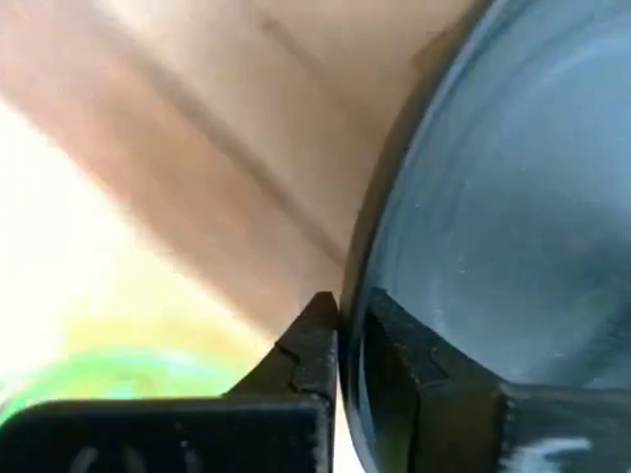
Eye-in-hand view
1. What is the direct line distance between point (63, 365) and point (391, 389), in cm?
13.5 cm.
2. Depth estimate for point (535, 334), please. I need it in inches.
6.0 in.
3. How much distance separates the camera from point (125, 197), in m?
0.133 m.
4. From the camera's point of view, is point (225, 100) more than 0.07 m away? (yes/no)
Yes.
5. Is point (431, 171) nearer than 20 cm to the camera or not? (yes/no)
Yes.
